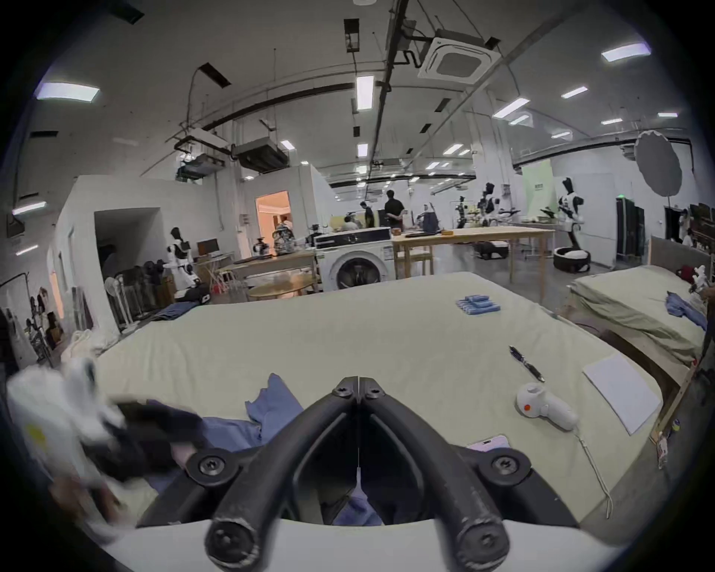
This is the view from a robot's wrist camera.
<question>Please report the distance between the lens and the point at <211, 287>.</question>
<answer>4074 millimeters</answer>
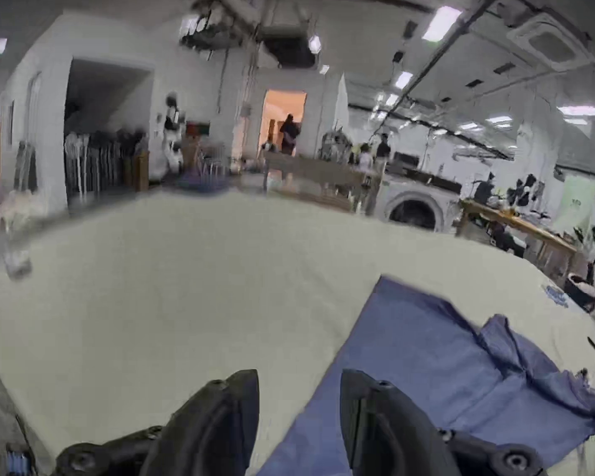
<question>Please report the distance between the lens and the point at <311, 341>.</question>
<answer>325 millimeters</answer>
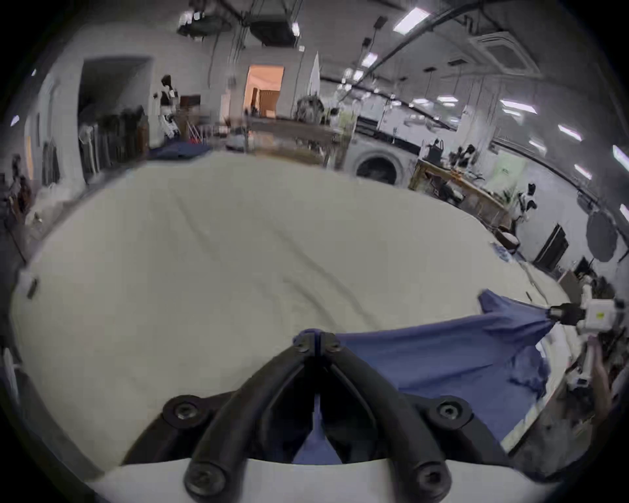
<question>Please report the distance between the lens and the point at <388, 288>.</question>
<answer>342 millimeters</answer>
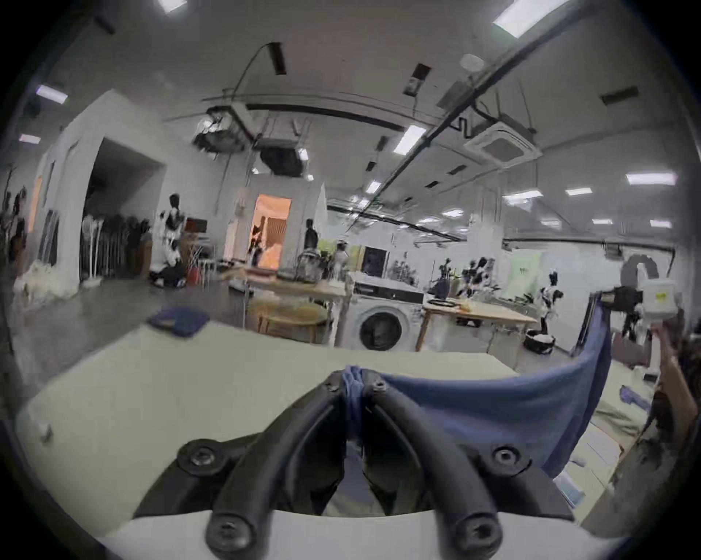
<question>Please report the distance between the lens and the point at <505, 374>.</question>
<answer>905 millimeters</answer>
